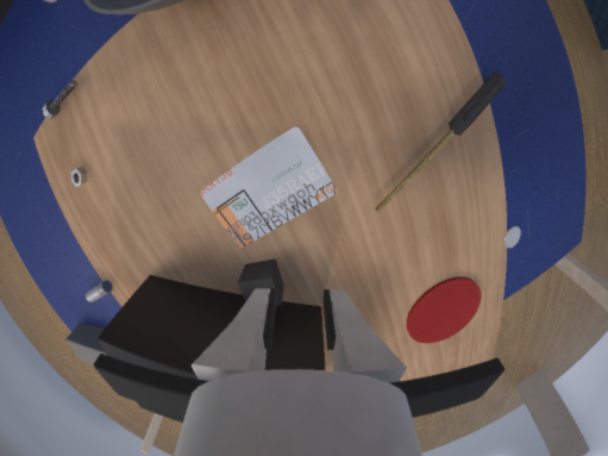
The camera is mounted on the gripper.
depth check: the coin at pixel <512, 237> vs the point at <41, 275>, which is farther
Answer:
The point at <41, 275>
Find the real distance, not the image one, between the nut at pixel <76, 176> and the block at pixel <262, 278>. In millimeters, please.
Answer:
~203 mm
I'm trying to figure out if the screwdriver at pixel <456, 125> or the nut at pixel <76, 176> is closer to the camera. Which?
Answer:
The screwdriver
Using depth, how far is the box at pixel <193, 320> from the battery at pixel <99, 291> in millimeters?
Answer:
~142 mm
What depth would a depth sensor at the camera report for the point at <299, 105> in millimeters?
Answer:
~148 mm
